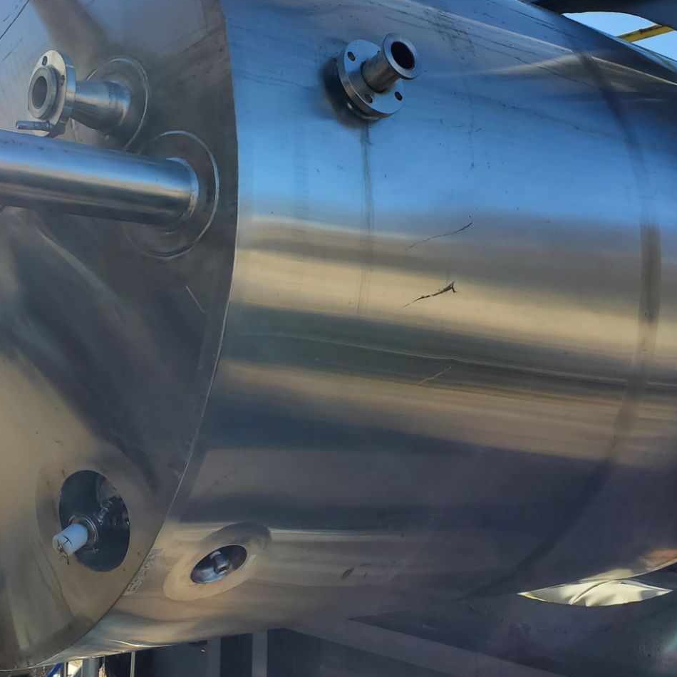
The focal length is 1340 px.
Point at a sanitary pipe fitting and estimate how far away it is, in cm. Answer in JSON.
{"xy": [84, 97], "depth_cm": 281.2}
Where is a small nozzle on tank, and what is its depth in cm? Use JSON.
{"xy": [377, 73], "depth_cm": 280.0}
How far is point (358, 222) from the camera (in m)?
2.77
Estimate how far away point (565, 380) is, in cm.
317.8
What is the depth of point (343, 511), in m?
2.97
